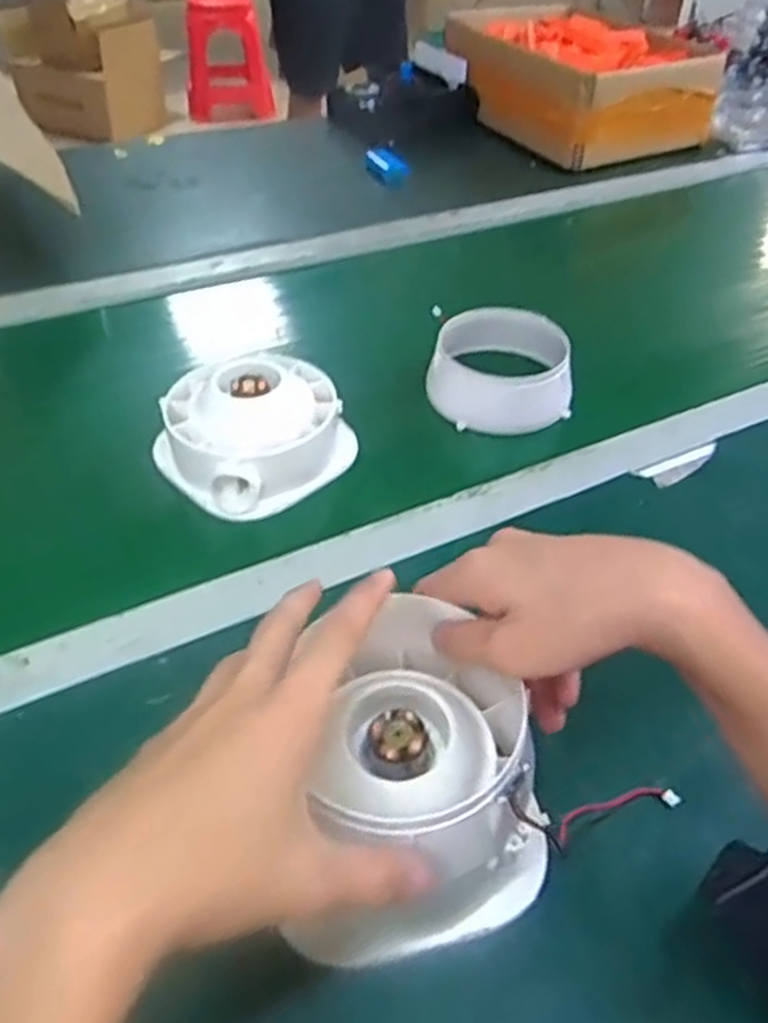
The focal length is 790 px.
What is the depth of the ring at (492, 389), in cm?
69.4
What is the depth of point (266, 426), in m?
0.576
